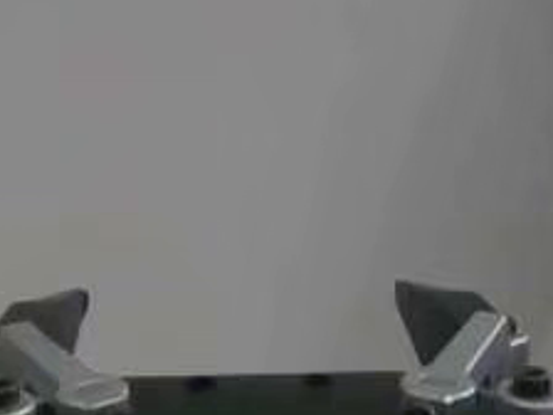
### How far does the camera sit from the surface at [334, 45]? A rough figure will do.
Around 23 inches.

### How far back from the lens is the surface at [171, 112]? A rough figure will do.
Approximately 22 inches.

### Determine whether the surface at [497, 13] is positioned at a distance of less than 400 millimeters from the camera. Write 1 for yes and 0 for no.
0

